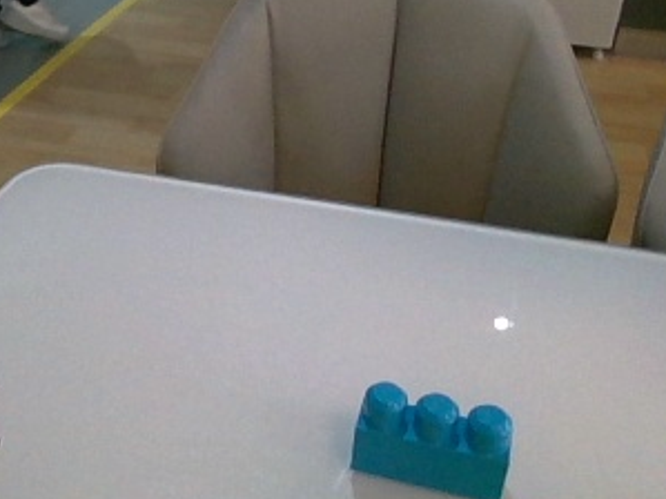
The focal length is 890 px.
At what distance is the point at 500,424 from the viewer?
1.794ft

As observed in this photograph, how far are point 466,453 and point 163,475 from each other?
193mm

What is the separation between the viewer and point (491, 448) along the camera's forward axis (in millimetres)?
547

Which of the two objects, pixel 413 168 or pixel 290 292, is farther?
pixel 413 168

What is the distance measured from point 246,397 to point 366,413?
0.374 feet

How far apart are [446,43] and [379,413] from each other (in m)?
0.470

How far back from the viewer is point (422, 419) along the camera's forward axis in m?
0.554

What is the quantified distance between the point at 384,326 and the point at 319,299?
6.1 centimetres

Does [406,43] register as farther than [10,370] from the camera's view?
Yes

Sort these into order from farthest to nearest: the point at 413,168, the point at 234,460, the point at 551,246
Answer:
the point at 413,168
the point at 551,246
the point at 234,460

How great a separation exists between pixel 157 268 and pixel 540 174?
0.401 meters

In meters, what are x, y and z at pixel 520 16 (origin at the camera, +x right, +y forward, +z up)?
(0.183, 0.882, 0.230)

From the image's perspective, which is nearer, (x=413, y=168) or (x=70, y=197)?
(x=70, y=197)

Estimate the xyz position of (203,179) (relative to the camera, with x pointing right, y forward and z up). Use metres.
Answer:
(-0.138, 0.940, 0.075)

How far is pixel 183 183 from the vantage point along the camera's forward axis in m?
0.893

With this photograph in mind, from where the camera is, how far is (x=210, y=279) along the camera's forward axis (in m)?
0.763

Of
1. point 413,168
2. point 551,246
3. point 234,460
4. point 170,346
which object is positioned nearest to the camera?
point 234,460

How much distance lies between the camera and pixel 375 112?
94.8 cm

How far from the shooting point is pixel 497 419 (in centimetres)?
54.9

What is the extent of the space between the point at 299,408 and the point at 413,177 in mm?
402

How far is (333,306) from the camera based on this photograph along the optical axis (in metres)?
0.745

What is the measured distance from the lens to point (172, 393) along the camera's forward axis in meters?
0.640

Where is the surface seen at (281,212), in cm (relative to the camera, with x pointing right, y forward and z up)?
(-5.1, 86.3, 3.6)
